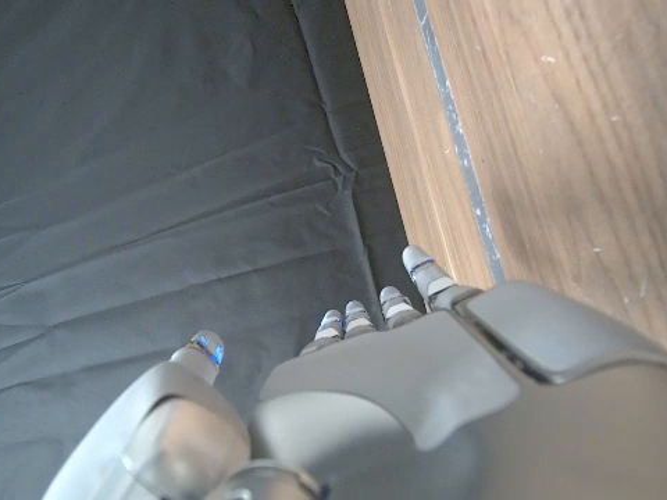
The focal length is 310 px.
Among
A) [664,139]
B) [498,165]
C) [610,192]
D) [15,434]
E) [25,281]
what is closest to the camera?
[664,139]

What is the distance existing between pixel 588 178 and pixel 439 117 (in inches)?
5.88

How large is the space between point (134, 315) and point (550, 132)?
1.844ft

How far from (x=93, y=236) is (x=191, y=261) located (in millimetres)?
199

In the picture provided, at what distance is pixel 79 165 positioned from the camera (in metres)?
0.553

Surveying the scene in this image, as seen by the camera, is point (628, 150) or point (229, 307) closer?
point (628, 150)

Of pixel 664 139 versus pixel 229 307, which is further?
pixel 229 307

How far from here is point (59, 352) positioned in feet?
1.581

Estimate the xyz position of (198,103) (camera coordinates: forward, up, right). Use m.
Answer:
(0.548, 0.244, -0.247)

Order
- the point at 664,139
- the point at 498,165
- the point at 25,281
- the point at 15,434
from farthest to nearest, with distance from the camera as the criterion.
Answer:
the point at 25,281 > the point at 15,434 > the point at 498,165 > the point at 664,139

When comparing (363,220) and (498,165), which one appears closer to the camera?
(498,165)

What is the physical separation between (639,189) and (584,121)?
3.7 centimetres

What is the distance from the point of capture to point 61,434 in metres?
0.451

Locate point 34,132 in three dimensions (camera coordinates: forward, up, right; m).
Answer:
(0.584, 0.219, -0.607)

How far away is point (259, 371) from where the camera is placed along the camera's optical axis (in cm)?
45.4

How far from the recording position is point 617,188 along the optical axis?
0.131 m

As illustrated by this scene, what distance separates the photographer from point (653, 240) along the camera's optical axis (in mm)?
120

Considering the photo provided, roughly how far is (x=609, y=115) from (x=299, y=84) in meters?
0.484

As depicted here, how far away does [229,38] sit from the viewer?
563mm

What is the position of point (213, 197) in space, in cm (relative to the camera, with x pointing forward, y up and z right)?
(51.2, 8.1, -20.5)

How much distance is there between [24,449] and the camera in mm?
451

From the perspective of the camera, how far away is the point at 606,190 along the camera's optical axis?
13.6cm

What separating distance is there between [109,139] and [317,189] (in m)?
0.415
